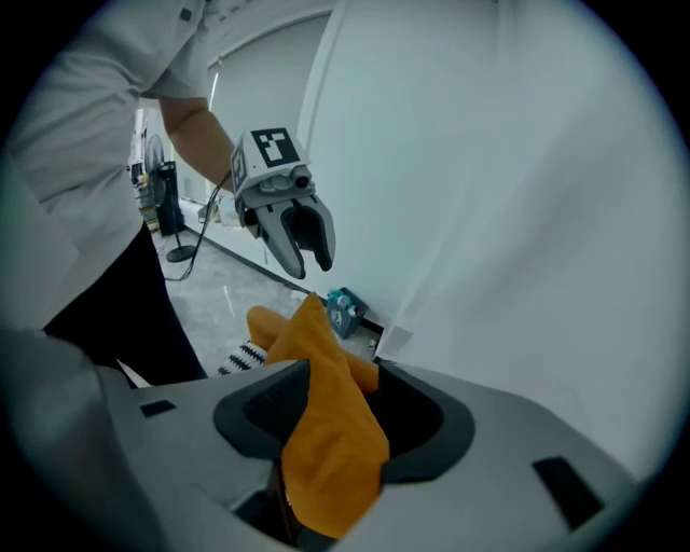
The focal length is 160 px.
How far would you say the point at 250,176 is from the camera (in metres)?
0.144

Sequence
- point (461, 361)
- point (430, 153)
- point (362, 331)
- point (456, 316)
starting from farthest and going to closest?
point (362, 331)
point (430, 153)
point (456, 316)
point (461, 361)

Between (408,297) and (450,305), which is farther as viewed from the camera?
(408,297)

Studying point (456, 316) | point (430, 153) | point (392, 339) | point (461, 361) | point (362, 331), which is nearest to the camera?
point (461, 361)

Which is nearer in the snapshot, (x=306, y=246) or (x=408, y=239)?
(x=306, y=246)

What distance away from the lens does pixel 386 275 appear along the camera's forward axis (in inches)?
41.71

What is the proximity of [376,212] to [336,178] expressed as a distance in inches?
13.17

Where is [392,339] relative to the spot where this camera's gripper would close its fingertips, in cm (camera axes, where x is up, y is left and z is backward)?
(-35.0, -32.4, -89.3)

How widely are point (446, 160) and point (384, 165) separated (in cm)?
33.1

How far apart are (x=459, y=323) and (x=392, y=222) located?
66.4cm

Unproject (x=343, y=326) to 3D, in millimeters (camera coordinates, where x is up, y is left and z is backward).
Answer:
(-354, 7, -1150)

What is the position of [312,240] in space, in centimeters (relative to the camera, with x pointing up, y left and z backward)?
(5.6, 4.9, -24.2)

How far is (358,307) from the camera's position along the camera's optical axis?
3.923ft

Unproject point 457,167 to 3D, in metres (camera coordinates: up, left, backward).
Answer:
(0.548, -0.566, -0.624)

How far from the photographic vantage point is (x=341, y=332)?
1182 mm

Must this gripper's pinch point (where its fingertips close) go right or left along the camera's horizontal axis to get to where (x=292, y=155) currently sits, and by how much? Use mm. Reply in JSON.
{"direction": "left", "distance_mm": 57}

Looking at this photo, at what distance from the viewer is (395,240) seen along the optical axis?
3.093ft

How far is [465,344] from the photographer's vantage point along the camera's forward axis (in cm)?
36.7

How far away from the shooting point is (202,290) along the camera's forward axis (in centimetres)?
111.7

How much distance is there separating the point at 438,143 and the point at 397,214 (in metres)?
0.436

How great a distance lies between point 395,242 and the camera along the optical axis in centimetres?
94.4

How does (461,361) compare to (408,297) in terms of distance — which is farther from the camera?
(408,297)

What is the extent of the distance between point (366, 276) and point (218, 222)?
1606mm

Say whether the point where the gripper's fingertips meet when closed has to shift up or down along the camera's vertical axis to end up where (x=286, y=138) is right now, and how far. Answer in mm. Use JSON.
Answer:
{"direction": "up", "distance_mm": 230}

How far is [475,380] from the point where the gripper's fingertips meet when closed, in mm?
376

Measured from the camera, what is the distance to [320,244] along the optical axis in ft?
0.749

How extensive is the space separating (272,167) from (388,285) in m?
1.019
